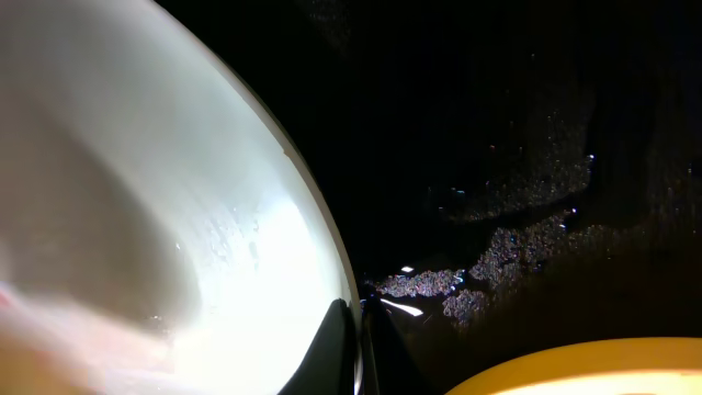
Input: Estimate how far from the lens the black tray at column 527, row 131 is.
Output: 7.9 centimetres
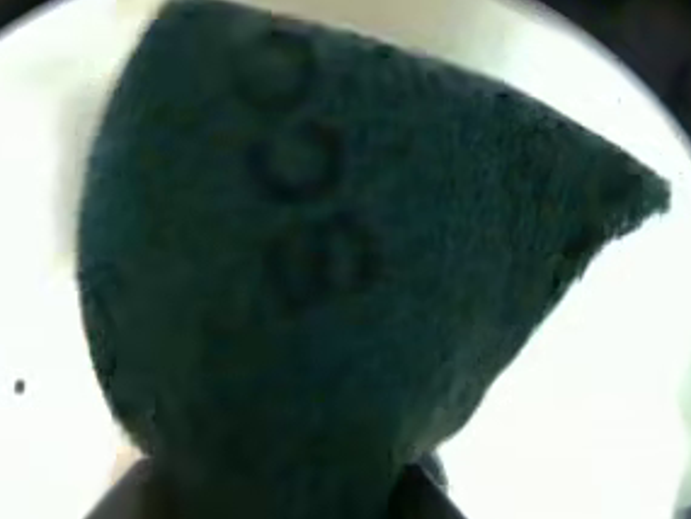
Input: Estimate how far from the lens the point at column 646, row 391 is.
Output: 17.0 centimetres
